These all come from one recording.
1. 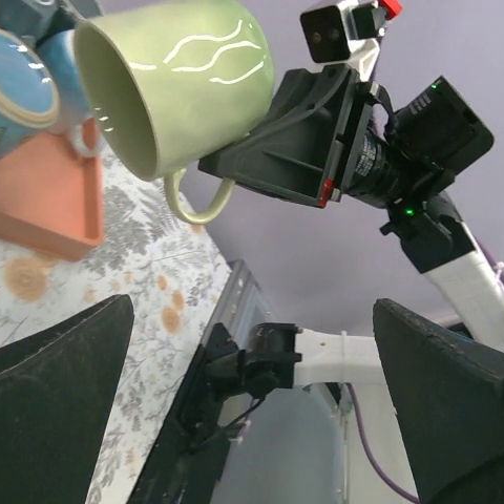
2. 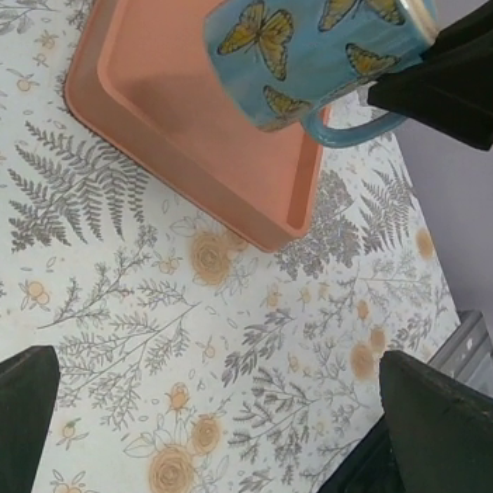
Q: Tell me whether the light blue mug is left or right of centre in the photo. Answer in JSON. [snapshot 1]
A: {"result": "left"}
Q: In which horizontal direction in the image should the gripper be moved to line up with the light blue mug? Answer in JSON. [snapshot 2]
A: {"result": "right"}
